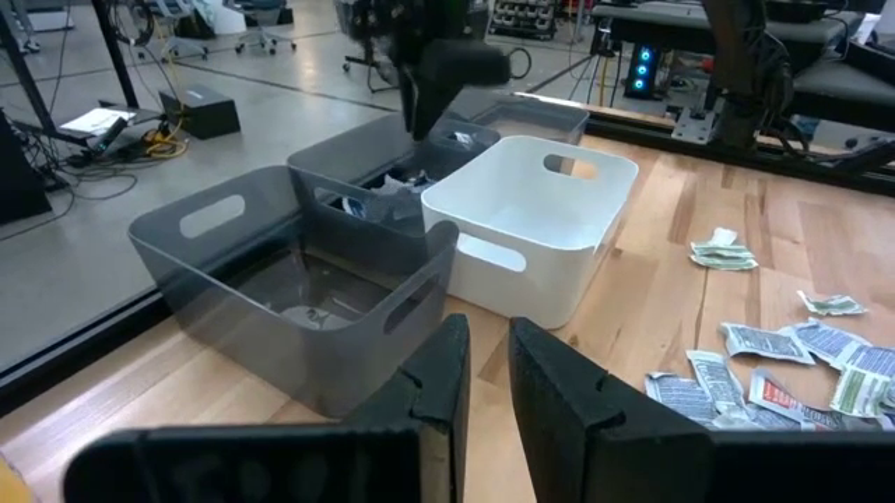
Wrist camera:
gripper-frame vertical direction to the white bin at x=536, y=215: down
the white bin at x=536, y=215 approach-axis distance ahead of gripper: 0.40 m
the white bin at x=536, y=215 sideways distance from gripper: 0.08 m to the right
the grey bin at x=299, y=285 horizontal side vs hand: left
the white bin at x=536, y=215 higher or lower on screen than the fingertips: higher
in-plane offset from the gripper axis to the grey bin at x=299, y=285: 0.15 m to the left, then 0.11 m down
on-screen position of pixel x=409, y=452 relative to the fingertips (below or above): below
